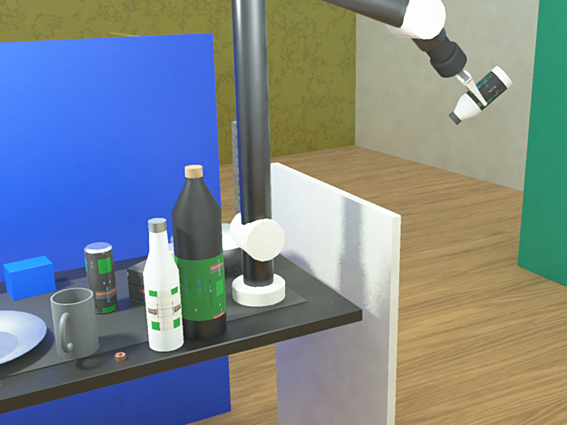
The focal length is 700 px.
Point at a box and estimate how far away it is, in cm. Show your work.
Position in the image: (29, 278)
Edges: (6, 283), (53, 273)
Size in the image = √((53 − 6)² + (283 − 273)²) = 48 px
Physical size ≈ 9.4 cm
Depth = focal length × physical size ÷ size in the image = 700 × 9.4 ÷ 48 = 137.1 cm
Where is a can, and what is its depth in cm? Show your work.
Position in the image: (101, 276)
Edges: (97, 242), (104, 313)
Size in the image = √((104 − 97)² + (313 − 242)²) = 71 px
Physical size ≈ 14.1 cm
Depth = focal length × physical size ÷ size in the image = 700 × 14.1 ÷ 71 = 139.0 cm
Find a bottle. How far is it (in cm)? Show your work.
Position in the image: (199, 258)
Edges: (192, 165), (204, 340)
Size in the image = √((204 − 192)² + (340 − 165)²) = 175 px
Physical size ≈ 31.7 cm
Depth = focal length × physical size ÷ size in the image = 700 × 31.7 ÷ 175 = 126.8 cm
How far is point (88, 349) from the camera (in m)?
1.222
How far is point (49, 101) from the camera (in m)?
1.748
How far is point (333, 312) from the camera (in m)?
1.378
